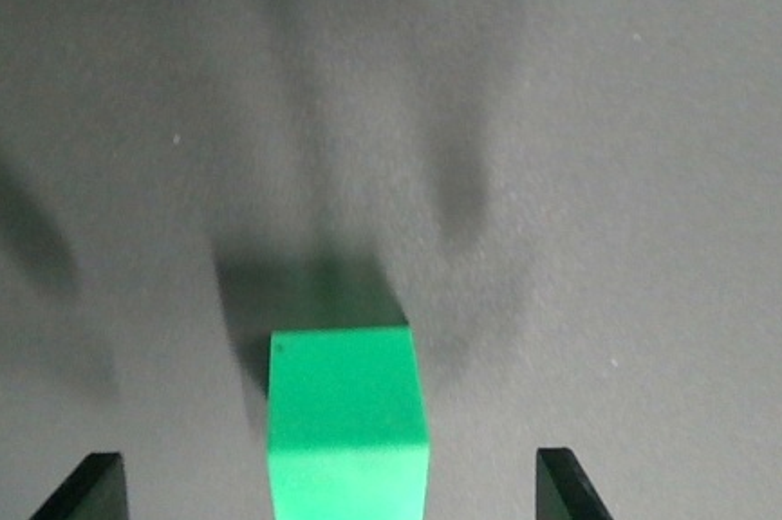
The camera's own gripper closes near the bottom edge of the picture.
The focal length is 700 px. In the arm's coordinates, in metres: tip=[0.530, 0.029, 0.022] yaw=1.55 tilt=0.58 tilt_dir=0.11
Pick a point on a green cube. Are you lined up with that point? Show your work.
Green cube: at (345, 428)
Where the gripper would land: (333, 496)
Offset right in the image: about 0.004 m
Offset up in the image: about 0.023 m
Image right, in the arm's axes = (cos(yaw), sin(yaw)) = (cos(1.55), sin(1.55)) = (0.021, 1.000)
Image up, in the arm's axes = (-sin(yaw), cos(yaw)) = (-1.000, 0.021)
Move = offset right * image right + offset up * image up = 0.004 * (0.021, 1.000) + 0.023 * (-1.000, 0.021) = (-0.023, 0.004) m
Target = tip + move = (0.530, 0.029) + (-0.023, 0.004) = (0.507, 0.033) m
Length of the move = sqrt((-0.023)^2 + 0.004^2) = 0.023 m
Lined up (within 0.02 m)? 0.023 >= 0.02, so no
